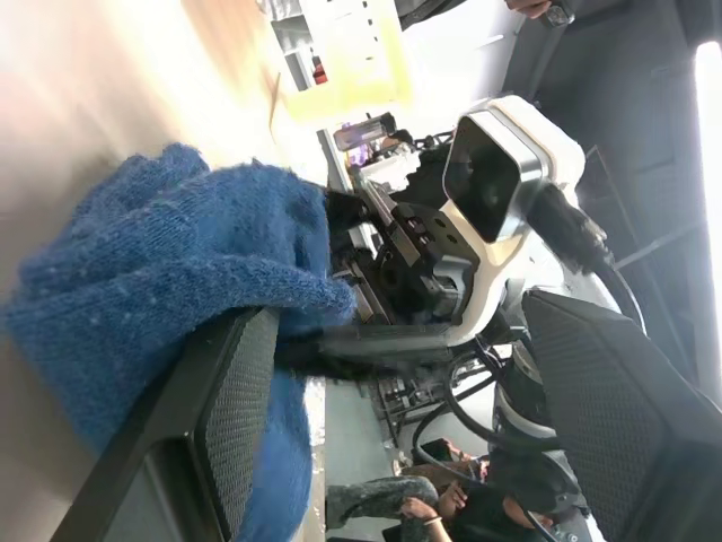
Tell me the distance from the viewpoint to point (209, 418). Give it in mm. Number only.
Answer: 60
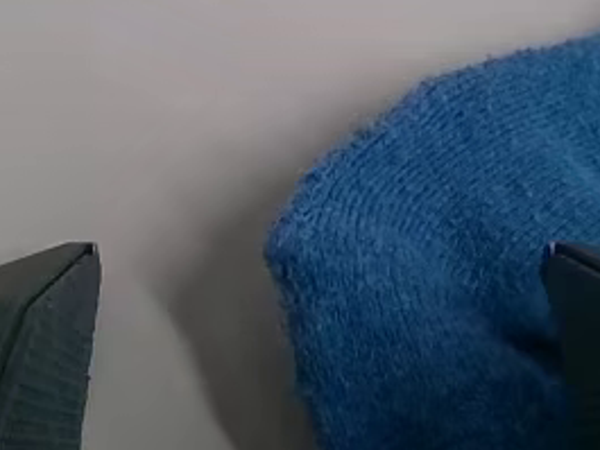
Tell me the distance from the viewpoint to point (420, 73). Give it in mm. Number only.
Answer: 135
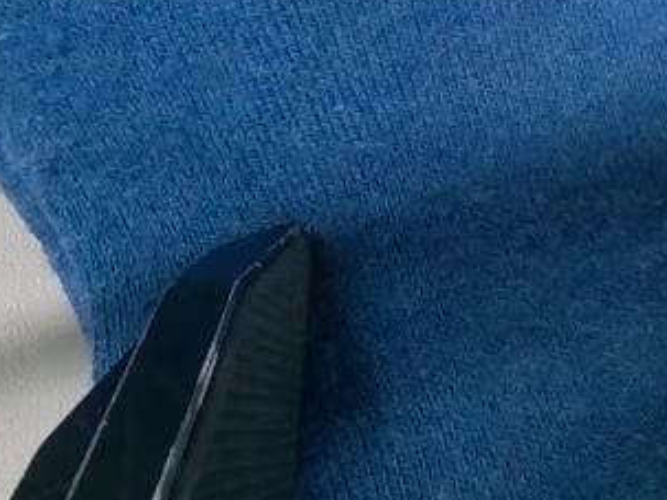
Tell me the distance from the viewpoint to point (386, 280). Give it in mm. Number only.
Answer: 96
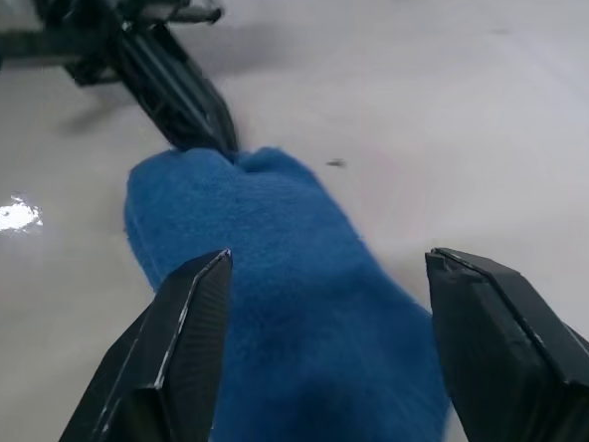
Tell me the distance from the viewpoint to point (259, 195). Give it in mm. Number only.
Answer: 151
